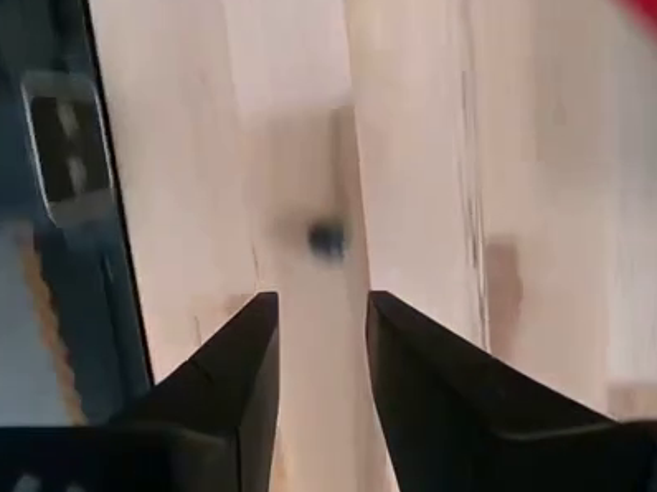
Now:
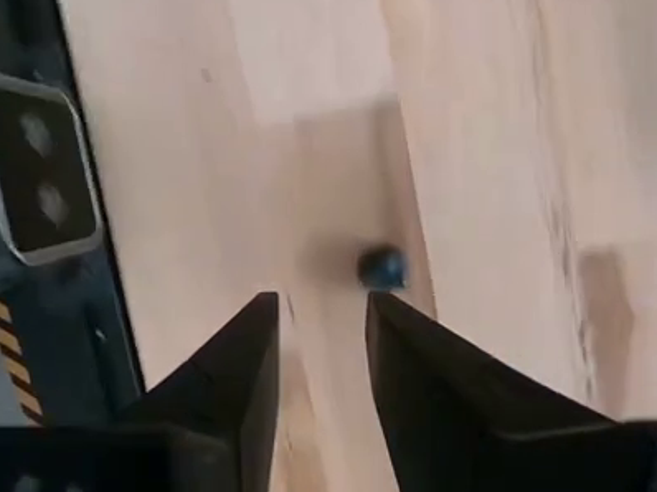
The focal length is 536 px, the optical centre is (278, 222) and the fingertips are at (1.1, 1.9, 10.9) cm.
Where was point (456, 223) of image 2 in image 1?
[390, 207]
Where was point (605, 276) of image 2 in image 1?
[504, 258]
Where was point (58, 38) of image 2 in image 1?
[86, 31]
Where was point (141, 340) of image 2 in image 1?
[137, 267]
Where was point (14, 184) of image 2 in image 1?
[49, 155]
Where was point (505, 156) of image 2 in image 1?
[435, 155]
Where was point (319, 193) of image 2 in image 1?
[284, 173]
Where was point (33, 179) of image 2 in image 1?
[64, 152]
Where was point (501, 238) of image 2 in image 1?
[425, 221]
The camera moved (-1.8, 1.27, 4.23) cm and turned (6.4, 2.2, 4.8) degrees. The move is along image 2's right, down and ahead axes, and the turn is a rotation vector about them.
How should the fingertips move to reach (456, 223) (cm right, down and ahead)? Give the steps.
Match in image 1: (390, 207)
Lens distortion: small
Without the rotation = (390, 207) rotated by (-6.4, -2.2, -4.8) degrees = (370, 258)
Disparity in x = 370 − 456 = -86 px
Pixels from centre = 370 − 278 = 92 px
Depth = (focal length × move right − pixels from centre × move ahead) ÷ disparity = (536 × (-1.8) − 92 × 4.23) ÷ (-86) = (-964.8 − 389.16) ÷ (-86) = -1353.96 ÷ (-86) = 15.7 cm
Right of the camera = (x − centre x) × depth ÷ focal length = (456 − 278) × 15.7 ÷ 536 = 5.2 cm
Down from the camera = (y − centre y) × depth ÷ focal length = (223 − 222) × 15.7 ÷ 536 = 0.0 cm
From the fingertips = (right, down, depth) − fingertips = (5.2, 0.0, 15.7) − (1.1, 1.9, 10.9) = (4.1, -1.9, 4.8) cm
Would closing now pinch that exact spot? no
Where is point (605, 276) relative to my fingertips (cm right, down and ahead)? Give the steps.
Match in image 1: (504, 258)
Lens distortion: small
Without the rotation = (504, 258) rotated by (-6.4, -2.2, -4.8) degrees = (487, 299)
Disparity in x = 487 − 605 = -118 px
Pixels from centre = 487 − 278 = 209 px
Depth = (focal length × move right − pixels from centre × move ahead) ÷ disparity = (536 × (-1.8) − 209 × 4.23) ÷ (-118) = (-964.8 − 884.07) ÷ (-118) = -1848.87 ÷ (-118) = 15.7 cm
Right of the camera = (x − centre x) × depth ÷ focal length = (605 − 278) × 15.7 ÷ 536 = 9.6 cm
Down from the camera = (y − centre y) × depth ÷ focal length = (276 − 222) × 15.7 ÷ 536 = 1.6 cm
From the fingertips = (right, down, depth) − fingertips = (9.6, 1.6, 15.7) − (1.1, 1.9, 10.9) = (8.5, -0.3, 4.8) cm
Would closing now pinch that exact spot? no
